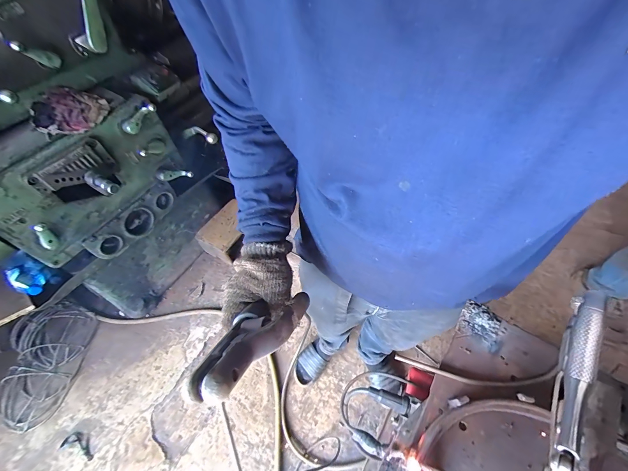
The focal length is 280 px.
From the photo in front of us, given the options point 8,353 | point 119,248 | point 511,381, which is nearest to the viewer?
point 511,381

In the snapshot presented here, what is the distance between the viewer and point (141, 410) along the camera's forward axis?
40.72 inches

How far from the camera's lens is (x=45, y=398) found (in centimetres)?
106.5

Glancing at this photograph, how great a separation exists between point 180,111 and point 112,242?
21.21 inches

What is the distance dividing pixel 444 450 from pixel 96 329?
1.452 m

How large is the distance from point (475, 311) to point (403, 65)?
282 mm

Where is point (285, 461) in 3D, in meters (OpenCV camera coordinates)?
(-0.093, 0.745, 0.915)

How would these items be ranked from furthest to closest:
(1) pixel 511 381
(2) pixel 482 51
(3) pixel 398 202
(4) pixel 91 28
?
(4) pixel 91 28
(1) pixel 511 381
(3) pixel 398 202
(2) pixel 482 51

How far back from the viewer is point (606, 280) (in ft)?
3.250

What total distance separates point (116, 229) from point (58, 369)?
67.9 centimetres

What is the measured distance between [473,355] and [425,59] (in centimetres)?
29.5

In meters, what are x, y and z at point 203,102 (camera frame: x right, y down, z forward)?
(-0.467, -0.563, 1.179)

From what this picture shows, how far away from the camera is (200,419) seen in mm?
1006

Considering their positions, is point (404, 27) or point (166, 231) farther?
point (166, 231)

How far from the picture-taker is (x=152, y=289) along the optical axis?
1.271m

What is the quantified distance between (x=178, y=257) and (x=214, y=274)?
188 millimetres

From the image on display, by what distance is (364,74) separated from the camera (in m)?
0.180

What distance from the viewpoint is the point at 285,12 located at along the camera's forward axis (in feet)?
0.563

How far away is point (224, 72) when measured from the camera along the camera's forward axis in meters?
0.265

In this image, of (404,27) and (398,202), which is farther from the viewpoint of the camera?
(398,202)

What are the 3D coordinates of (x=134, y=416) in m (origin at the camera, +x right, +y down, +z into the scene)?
(-0.661, 0.666, 1.022)

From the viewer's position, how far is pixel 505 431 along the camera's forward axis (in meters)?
0.263

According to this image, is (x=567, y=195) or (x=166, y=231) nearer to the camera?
(x=567, y=195)
